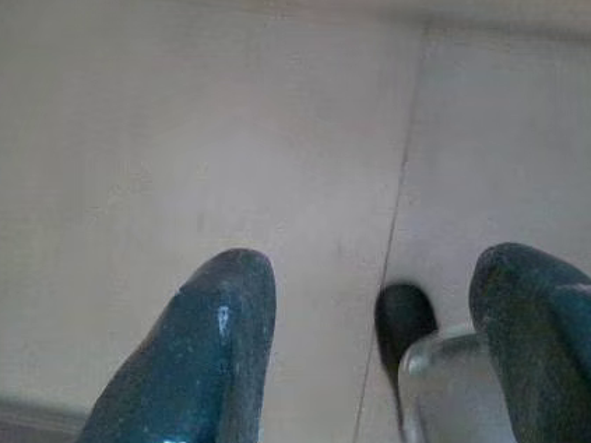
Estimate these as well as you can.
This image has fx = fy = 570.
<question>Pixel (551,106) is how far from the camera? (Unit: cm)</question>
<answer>65 cm</answer>
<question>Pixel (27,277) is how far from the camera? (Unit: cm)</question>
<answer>71 cm</answer>
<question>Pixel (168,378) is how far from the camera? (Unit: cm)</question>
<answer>6 cm</answer>
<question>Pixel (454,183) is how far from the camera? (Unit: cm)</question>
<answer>65 cm</answer>
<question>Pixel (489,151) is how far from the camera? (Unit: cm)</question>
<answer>65 cm</answer>
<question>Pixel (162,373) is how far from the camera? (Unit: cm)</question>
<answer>6 cm</answer>
